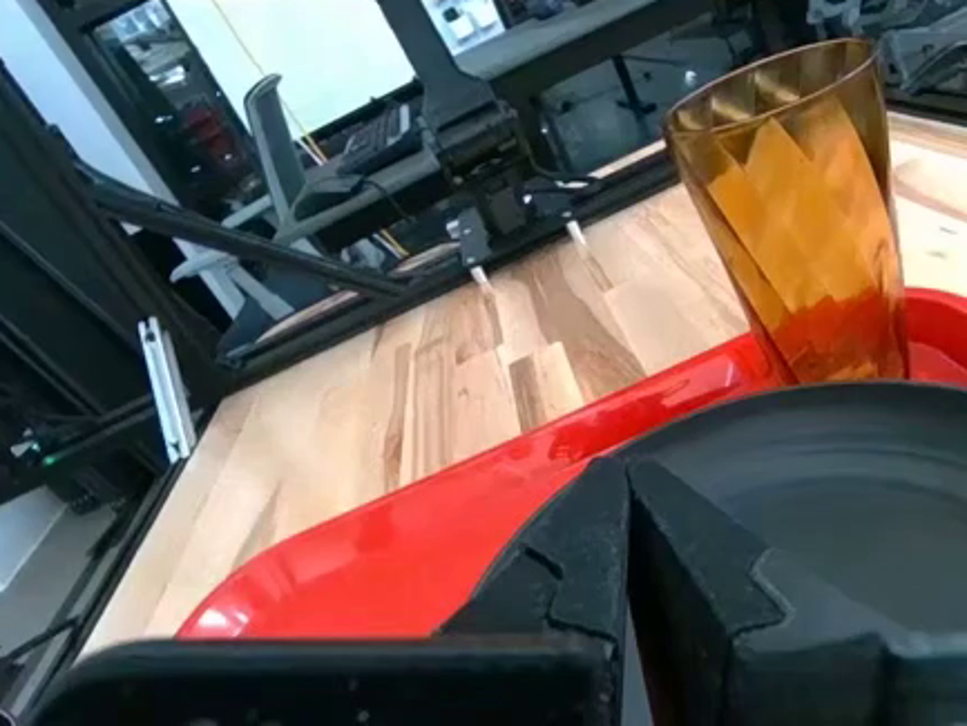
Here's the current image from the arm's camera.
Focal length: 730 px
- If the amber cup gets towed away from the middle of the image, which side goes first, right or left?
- Right.
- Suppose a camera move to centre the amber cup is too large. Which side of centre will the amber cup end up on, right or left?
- Left.
